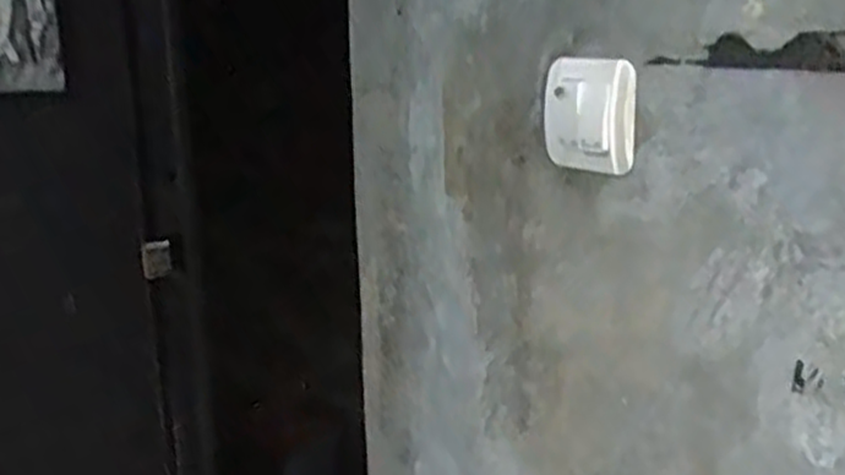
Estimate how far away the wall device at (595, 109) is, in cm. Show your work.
Endpoints: (589, 58), (590, 172)
Physical size ≈ 8.2 cm
Size in pixels = √((590 - 589)² + (172 - 58)²) = 114 px
Focal length ≈ 880 px
Depth = focal length · physical size / size in pixels = 880 · 8.2 / 114 = 63.3 cm
